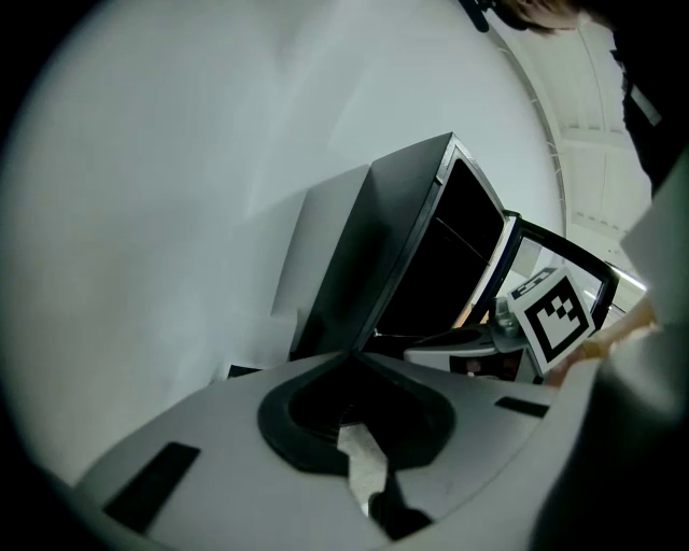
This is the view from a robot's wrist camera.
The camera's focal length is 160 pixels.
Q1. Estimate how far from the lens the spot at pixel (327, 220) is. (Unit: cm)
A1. 57.3 cm

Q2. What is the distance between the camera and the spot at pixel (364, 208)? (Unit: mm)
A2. 482 mm

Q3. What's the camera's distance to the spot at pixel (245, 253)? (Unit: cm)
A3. 45.9 cm

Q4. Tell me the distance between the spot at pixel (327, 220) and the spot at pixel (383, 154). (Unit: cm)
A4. 33.4 cm

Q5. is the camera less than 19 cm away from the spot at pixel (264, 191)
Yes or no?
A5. no

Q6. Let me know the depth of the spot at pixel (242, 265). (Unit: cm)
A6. 46.9 cm

